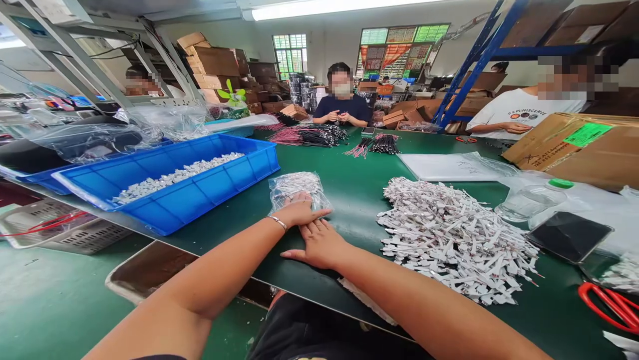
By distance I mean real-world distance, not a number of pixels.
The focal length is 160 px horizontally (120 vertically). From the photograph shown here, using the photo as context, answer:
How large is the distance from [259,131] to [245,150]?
547 mm

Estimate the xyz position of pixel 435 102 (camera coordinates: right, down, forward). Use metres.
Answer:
(2.672, -2.443, 3.793)

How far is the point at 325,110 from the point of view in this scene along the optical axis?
1201 millimetres

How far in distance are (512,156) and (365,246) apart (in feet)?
2.758

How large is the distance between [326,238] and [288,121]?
1162 millimetres

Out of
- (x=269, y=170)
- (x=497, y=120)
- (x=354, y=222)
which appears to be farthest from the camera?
(x=497, y=120)

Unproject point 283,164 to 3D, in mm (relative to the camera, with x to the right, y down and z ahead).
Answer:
(-186, -76, 687)

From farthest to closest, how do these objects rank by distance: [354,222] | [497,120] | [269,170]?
[497,120] → [354,222] → [269,170]

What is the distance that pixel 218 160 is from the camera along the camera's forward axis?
565 mm

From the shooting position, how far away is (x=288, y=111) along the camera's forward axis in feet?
8.443

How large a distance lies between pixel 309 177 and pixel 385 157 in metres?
0.411

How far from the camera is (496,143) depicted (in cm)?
92.6

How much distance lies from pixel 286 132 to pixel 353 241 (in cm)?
82.0

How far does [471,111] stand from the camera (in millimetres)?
1705

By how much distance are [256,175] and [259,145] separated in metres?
0.155

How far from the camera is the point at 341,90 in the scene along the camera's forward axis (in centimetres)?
101.8

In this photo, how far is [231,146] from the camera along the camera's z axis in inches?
25.10

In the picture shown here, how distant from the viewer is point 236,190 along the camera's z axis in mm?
468

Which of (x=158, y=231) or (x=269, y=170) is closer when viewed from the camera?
(x=158, y=231)

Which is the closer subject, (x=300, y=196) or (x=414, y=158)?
(x=300, y=196)

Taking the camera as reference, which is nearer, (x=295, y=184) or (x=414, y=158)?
(x=295, y=184)

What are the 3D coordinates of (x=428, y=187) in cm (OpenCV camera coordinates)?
(27.0, 3.3, 40.8)

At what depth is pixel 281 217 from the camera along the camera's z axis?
12.52 inches
